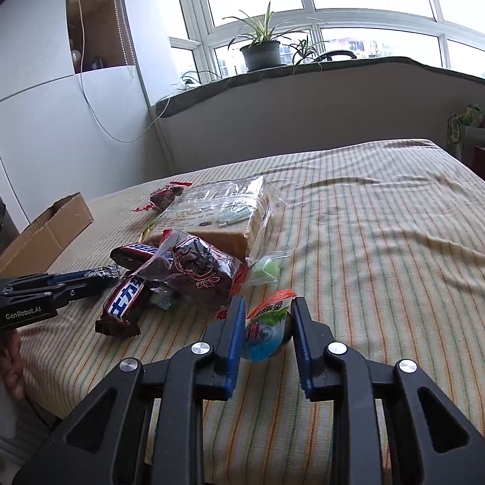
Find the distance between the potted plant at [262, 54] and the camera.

0.618m.

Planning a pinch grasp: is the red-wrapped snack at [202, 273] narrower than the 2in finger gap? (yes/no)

Yes.

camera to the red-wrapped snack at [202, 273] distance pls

0.141m.

